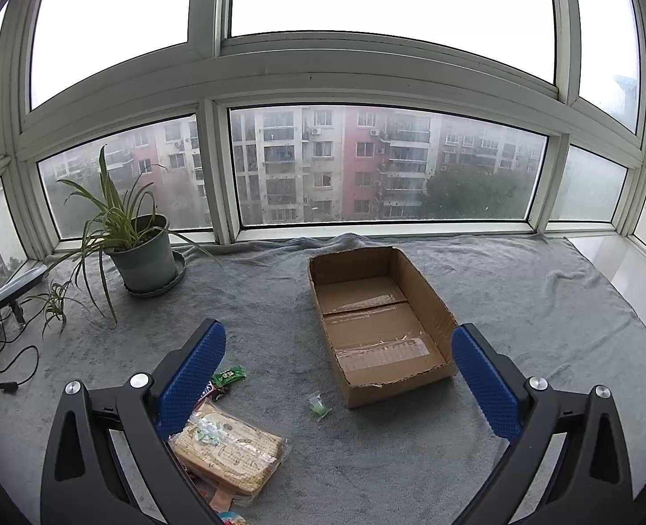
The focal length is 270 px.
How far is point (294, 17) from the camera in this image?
38.2 cm

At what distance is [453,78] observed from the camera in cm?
40.2

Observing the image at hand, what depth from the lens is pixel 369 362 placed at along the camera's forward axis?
0.367m

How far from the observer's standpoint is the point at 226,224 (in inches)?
23.12

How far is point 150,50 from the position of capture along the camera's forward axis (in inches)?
13.84

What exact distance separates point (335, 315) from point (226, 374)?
0.650 feet

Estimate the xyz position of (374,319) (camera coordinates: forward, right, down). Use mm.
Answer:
(436, 83, 93)

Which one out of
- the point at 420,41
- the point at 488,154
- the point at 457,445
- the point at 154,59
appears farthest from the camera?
the point at 488,154

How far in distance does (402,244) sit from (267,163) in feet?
1.183

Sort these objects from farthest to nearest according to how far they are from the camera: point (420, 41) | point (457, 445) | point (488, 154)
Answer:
point (488, 154) → point (420, 41) → point (457, 445)

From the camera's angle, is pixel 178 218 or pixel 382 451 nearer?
pixel 382 451

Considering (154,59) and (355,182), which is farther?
(355,182)

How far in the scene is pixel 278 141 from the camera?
536 mm

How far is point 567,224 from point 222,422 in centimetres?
113.7

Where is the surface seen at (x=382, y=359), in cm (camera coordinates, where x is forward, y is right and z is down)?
(37.2, 8.5, 14.0)

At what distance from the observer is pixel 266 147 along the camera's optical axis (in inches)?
21.35

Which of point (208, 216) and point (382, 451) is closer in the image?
point (382, 451)

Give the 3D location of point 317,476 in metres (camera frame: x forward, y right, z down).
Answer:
(0.239, -0.010, 0.241)

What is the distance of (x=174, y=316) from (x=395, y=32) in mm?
712

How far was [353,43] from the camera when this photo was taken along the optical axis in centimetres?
40.2

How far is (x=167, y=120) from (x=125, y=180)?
20.2 cm

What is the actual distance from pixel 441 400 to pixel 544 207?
691mm

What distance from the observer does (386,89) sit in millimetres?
424
